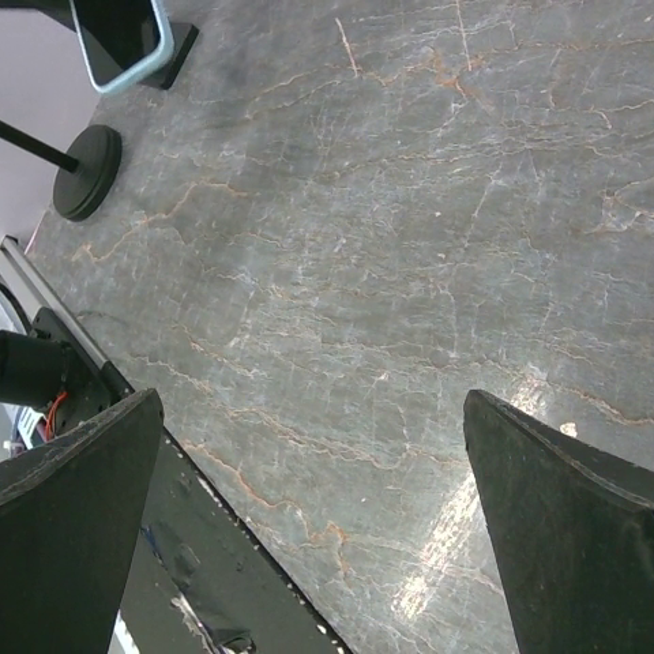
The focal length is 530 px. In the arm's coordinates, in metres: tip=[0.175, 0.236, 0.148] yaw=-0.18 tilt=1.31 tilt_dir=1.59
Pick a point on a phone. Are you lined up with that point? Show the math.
Phone: pixel (126, 37)
Spot straight below the gripper: (488, 456)
Offset right in the picture ≈ -0.188 m
Offset up in the picture ≈ 0.303 m
Picture right, in the arm's axes = (cos(yaw), sin(yaw)) = (cos(-0.18), sin(-0.18)) = (0.984, -0.179)
Picture up, in the arm's axes = (-sin(yaw), cos(yaw)) = (0.179, 0.984)
Move = offset right × picture right + offset up × picture up = -0.188 × (0.984, -0.179) + 0.303 × (0.179, 0.984) = (-0.131, 0.332) m
New position = tip + move = (0.175, 0.236) + (-0.131, 0.332) = (0.044, 0.568) m
Distance to move = √((-0.131)² + 0.332²) = 0.357 m
Lined up (within 0.02 m)? 0.357 ≥ 0.02, so no
